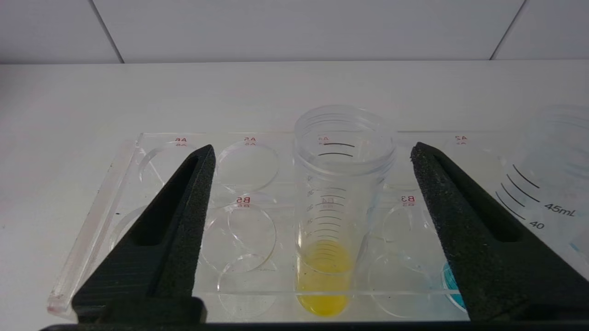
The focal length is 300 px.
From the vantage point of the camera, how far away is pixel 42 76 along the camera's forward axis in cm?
30.6

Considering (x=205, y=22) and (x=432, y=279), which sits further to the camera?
(x=205, y=22)

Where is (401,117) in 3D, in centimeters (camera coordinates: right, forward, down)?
(9.8, 26.6, -4.1)

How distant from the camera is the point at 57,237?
0.657 feet

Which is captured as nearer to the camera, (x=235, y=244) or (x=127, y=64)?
(x=235, y=244)

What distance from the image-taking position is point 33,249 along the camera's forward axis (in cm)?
19.5

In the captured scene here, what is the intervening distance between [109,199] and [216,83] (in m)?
0.15

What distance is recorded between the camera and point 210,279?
181mm

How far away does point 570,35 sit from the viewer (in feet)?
0.97

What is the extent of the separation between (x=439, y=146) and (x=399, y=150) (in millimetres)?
34

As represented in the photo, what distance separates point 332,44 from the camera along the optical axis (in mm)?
305

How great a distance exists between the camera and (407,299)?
17.5 centimetres

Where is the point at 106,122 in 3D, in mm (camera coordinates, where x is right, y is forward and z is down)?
(-167, 265, -37)

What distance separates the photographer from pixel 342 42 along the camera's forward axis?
0.30 metres

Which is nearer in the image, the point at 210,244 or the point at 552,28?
the point at 210,244

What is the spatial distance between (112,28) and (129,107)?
0.09 meters
